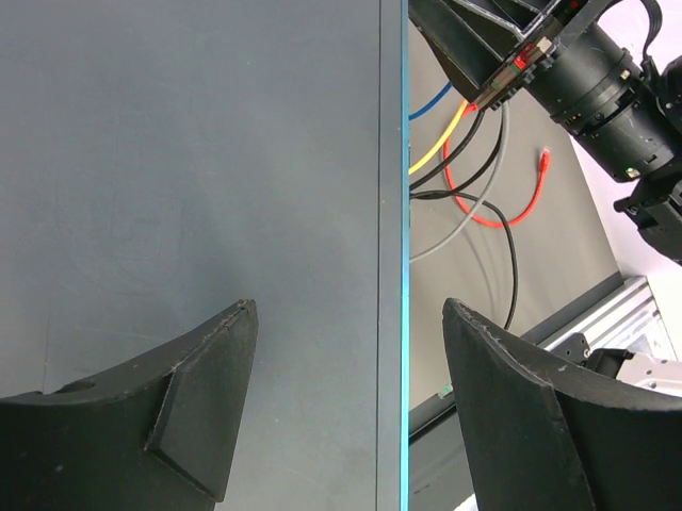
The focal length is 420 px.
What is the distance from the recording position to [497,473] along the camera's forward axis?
9.6 centimetres

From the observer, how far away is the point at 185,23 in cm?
19.6

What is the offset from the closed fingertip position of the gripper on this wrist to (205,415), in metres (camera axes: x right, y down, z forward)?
(-0.034, 0.018, -0.052)

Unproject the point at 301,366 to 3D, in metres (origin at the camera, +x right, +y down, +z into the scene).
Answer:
(-0.023, 0.055, 0.207)

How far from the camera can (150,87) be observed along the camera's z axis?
186 millimetres

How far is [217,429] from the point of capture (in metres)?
0.11

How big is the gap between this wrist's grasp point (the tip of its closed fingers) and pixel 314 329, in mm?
68

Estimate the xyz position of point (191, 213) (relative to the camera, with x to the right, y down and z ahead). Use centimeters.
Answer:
(-7.1, -2.0, 19.0)

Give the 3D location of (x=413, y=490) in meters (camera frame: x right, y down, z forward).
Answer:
(0.092, 0.320, 0.563)

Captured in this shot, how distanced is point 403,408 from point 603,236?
0.72 meters

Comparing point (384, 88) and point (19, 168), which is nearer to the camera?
point (19, 168)

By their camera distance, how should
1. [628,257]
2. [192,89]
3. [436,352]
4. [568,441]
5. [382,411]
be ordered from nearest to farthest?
[568,441] < [192,89] < [382,411] < [436,352] < [628,257]

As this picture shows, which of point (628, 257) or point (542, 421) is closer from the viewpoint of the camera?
point (542, 421)

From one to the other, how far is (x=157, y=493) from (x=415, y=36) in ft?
2.27

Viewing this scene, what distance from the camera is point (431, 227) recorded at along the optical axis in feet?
2.03

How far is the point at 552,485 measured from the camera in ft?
0.23

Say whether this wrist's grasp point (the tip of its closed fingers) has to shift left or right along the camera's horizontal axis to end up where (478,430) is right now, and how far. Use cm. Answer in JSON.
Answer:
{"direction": "right", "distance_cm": 3.4}

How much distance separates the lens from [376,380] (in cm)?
22.6

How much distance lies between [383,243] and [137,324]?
0.426 ft

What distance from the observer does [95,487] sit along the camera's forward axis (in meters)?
0.06

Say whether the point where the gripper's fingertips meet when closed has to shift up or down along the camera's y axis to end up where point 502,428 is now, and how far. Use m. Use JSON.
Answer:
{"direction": "down", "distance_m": 0.019}

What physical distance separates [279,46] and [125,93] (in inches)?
3.21

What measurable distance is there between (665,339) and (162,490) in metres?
1.00

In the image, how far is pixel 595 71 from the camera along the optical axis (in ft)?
0.86

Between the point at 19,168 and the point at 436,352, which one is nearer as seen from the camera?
the point at 19,168

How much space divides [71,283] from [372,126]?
168 mm

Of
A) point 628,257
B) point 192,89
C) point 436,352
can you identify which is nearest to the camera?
point 192,89
